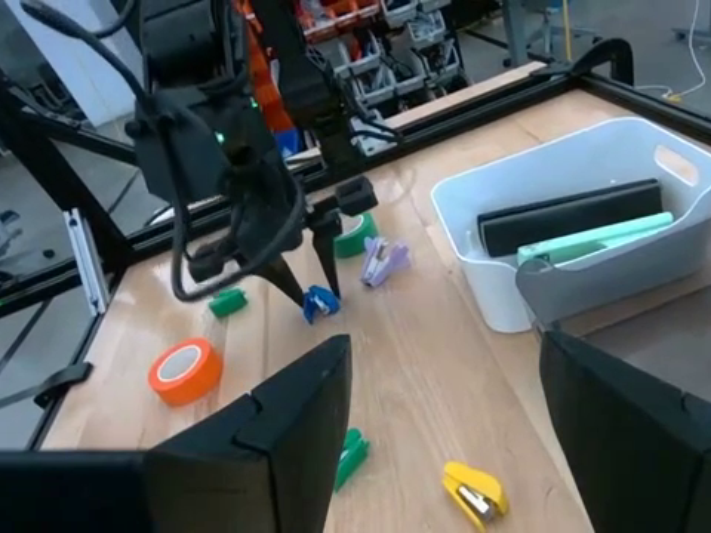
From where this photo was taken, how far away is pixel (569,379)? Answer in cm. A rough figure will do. 9 centimeters
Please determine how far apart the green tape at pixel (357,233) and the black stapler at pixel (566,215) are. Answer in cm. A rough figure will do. 22 centimeters
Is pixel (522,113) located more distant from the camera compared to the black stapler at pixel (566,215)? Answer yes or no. Yes
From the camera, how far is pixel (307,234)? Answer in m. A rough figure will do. 0.62 meters
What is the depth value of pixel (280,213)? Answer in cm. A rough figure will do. 38 centimeters
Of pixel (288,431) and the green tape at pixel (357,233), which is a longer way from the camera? The green tape at pixel (357,233)
